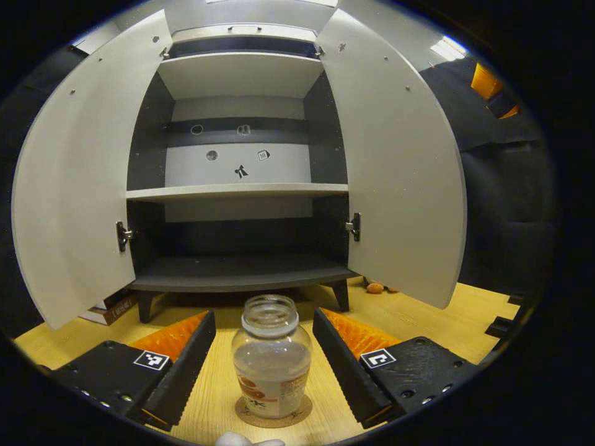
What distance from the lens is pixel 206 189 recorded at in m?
0.316

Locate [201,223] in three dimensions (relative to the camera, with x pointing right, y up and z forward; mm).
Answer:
(-280, 0, 543)

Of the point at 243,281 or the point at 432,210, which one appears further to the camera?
the point at 243,281

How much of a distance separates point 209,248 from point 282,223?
0.796 feet

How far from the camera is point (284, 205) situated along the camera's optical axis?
0.619 metres

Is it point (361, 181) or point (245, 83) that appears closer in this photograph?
point (361, 181)

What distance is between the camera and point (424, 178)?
0.230m

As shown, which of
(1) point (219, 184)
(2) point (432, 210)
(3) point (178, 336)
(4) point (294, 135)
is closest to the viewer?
(3) point (178, 336)

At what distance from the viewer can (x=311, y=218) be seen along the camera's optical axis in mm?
628

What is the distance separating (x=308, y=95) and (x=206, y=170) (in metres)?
0.464

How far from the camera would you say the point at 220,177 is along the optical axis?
57.9 cm

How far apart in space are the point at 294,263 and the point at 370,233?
0.218 meters

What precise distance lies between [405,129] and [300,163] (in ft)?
1.495

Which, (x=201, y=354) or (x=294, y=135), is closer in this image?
(x=201, y=354)

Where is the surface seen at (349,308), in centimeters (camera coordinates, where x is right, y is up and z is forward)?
(14.1, -24.7, 46.6)

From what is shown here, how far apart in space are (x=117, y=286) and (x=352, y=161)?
20.68 inches

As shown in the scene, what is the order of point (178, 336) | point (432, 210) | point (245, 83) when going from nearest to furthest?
point (178, 336) → point (432, 210) → point (245, 83)

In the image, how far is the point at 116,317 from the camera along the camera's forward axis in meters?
0.283

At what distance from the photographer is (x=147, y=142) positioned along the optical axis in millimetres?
351

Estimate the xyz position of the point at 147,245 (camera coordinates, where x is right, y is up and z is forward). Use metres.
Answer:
(-0.352, -0.060, 0.375)

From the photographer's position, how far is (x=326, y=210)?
1.703ft

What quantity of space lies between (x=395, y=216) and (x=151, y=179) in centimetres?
54.8

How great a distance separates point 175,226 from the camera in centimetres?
51.6
